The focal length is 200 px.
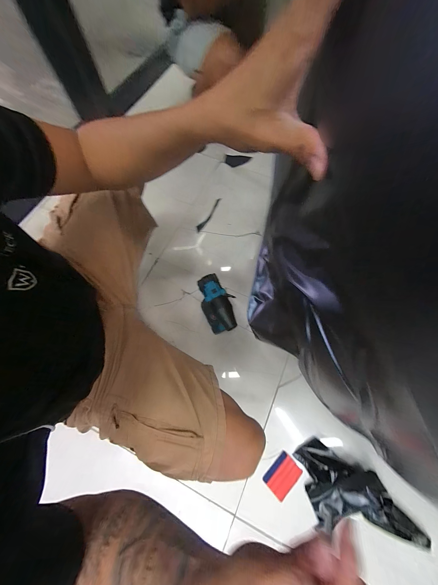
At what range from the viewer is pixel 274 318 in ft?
1.010

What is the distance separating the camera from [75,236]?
0.402m

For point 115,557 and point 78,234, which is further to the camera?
point 78,234

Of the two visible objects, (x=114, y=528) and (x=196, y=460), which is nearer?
(x=114, y=528)

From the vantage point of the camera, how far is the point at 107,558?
0.216 meters

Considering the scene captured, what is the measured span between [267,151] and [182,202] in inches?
33.41

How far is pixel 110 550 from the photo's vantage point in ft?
0.721

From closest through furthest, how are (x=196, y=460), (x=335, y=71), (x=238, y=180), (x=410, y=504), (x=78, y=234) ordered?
(x=335, y=71)
(x=196, y=460)
(x=78, y=234)
(x=410, y=504)
(x=238, y=180)

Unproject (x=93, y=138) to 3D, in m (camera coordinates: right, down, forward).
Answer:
(-0.159, -0.195, 0.257)

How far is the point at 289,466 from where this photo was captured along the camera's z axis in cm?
58.8

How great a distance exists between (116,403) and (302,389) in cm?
56.9

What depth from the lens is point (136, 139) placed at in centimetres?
23.5

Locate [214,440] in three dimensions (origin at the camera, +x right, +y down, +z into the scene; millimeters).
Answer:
(-8, 253, 347)

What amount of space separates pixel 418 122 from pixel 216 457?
546mm

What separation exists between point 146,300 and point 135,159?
56.8 cm

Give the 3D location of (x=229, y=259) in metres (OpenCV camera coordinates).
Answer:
(0.041, -0.135, 0.824)

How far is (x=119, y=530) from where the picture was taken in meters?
0.232

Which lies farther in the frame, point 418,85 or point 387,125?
point 387,125

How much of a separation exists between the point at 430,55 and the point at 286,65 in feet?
0.535

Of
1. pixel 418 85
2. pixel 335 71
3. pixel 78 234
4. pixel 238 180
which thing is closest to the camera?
pixel 335 71

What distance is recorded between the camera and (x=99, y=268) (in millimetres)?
426

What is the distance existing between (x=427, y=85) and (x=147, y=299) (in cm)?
76.8

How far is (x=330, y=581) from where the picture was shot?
0.127 meters
